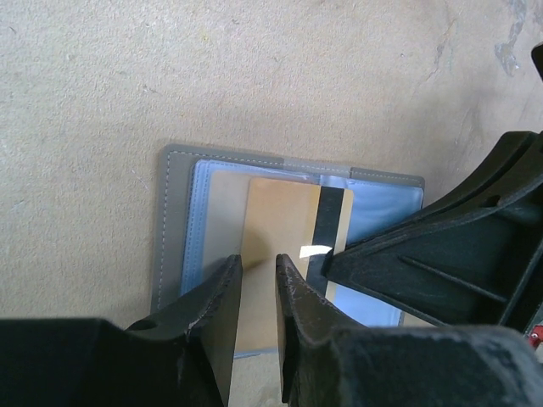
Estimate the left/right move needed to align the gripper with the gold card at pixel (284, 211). right 1.3 centimetres
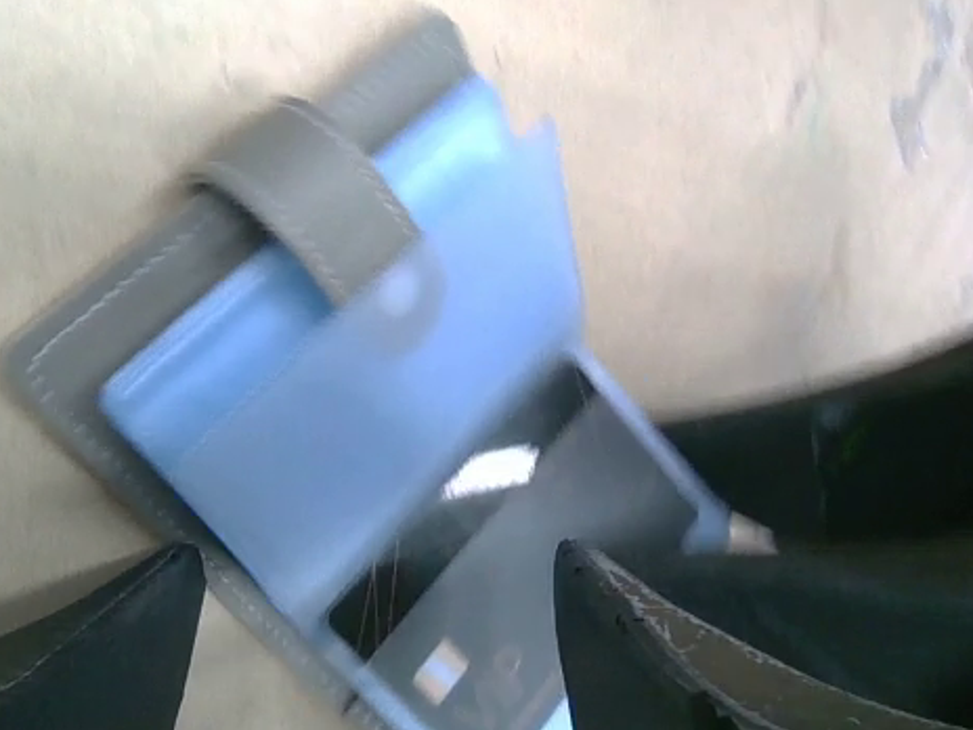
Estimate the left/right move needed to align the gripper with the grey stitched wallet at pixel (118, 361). left 4.0 centimetres
